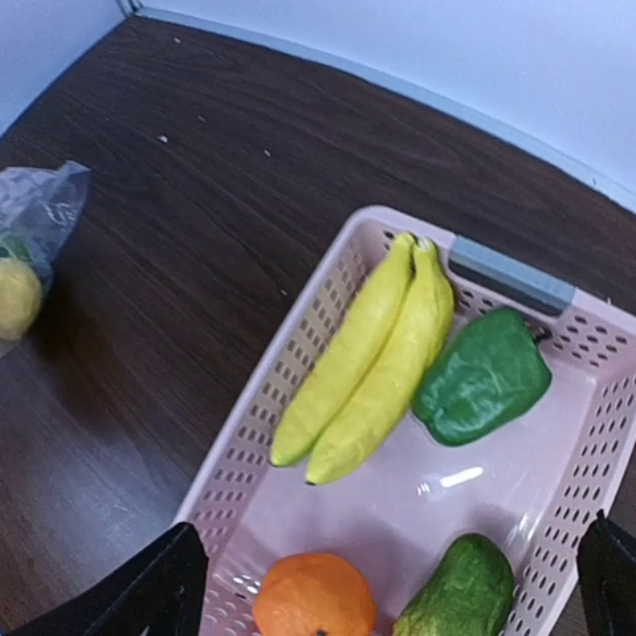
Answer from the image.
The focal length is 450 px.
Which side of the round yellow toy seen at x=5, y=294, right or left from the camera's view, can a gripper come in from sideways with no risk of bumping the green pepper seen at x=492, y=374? Left.
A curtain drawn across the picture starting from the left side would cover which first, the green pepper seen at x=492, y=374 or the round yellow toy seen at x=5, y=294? The round yellow toy.
